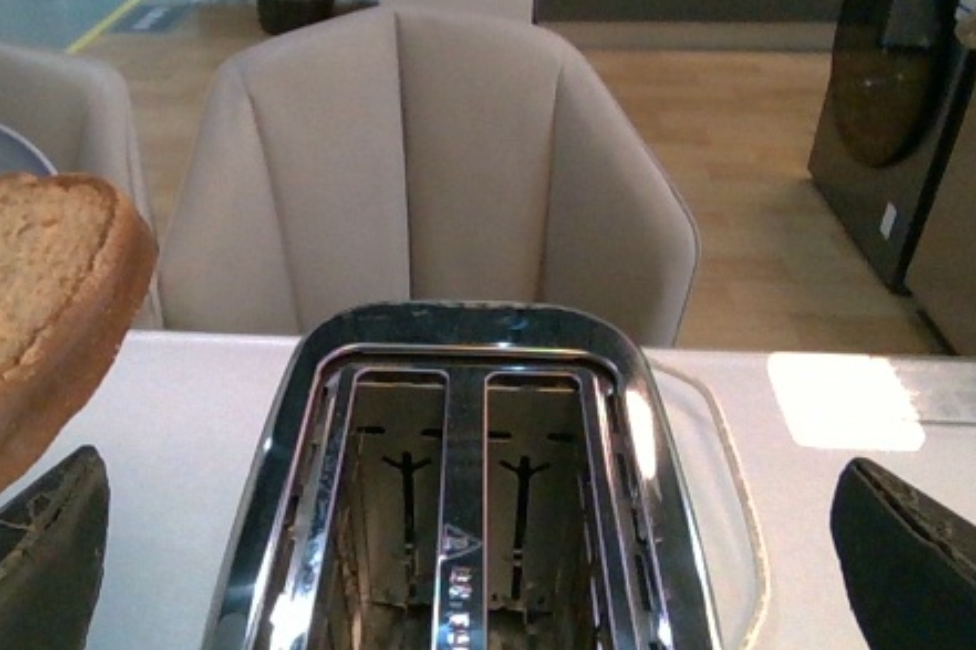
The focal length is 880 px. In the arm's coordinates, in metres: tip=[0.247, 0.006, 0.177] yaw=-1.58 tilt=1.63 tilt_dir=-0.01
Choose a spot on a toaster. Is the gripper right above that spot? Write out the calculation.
Toaster: at (463, 567)
Going straight down, the gripper lands: below the picture
Error right in the picture ≈ 0.008 m
Error up in the picture ≈ 0.128 m
Picture right, in the arm's axes = (cos(yaw), sin(yaw)) = (cos(-1.58), sin(-1.58)) = (-0.009, -1.000)
Picture up, in the arm's axes = (-sin(yaw), cos(yaw)) = (1.000, -0.009)
Move = error right × picture right + error up × picture up = 0.008 × (-0.009, -1.000) + 0.128 × (1.000, -0.009) = (0.128, -0.009) m
New position = tip + move = (0.247, 0.006) + (0.128, -0.009) = (0.375, -0.003) m
Distance to move = √(0.128² + (-0.009)²) = 0.128 m
Lined up (within 0.02 m)? 0.128 ≥ 0.02, so no
